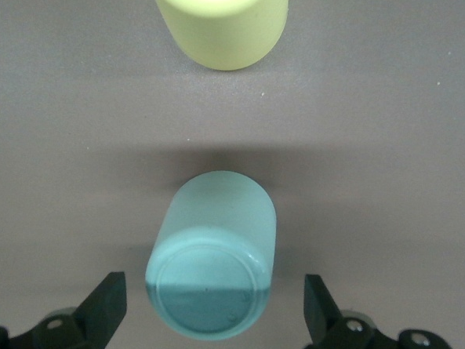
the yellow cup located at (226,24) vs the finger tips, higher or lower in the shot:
higher
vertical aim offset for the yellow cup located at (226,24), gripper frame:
12 cm up
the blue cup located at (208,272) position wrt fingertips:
0 cm to the left / 2 cm up / 3 cm back
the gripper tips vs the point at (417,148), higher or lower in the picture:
lower
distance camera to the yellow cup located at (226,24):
13 cm
